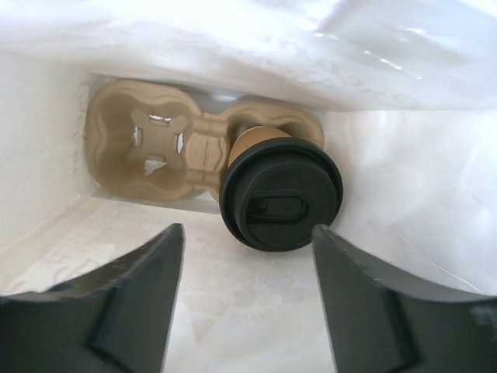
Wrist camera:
The gripper is over the pulp carrier at (x=138, y=148) and must go to the takeout coffee at (x=281, y=203). Which way across the image should it move, right or left?
Right
Sweeping the takeout coffee at (x=281, y=203) away from the pulp carrier at (x=138, y=148) means moving it which way in the image, left or right?
Right
